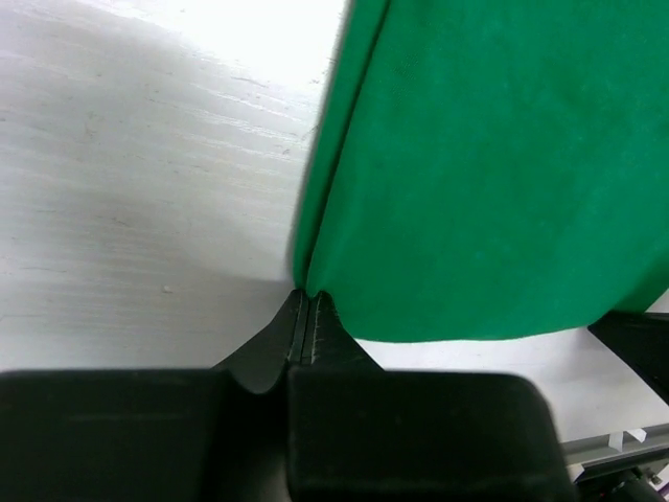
Quick one: pixel [609, 66] or pixel [272, 51], which is farther out from the camera?
Answer: pixel [609, 66]
whether pixel [300, 199] is farther from the viewer than pixel [630, 280]
Write 1 for yes and 0 for no.
Answer: 0
depth of pixel [60, 110]
(in cm) No need to be exact.
Answer: ~10 centimetres
Would pixel [60, 83] be farther from the viewpoint than pixel [460, 108]? Write 1 for yes and 0 for no.
Answer: 0
Give me the direct distance from pixel [60, 110] to pixel [272, 51]. (in cm) No need to be exact.
Answer: ~5 centimetres
Distance of pixel [630, 280] relative to pixel [460, 108]? (in cm) No need to be exact.
Answer: ~17 centimetres
Estimate, in the real 3D scene, the distance from pixel [60, 83] to pixel [300, 199]. (in cm) No need to be exact.
Answer: ~7 centimetres
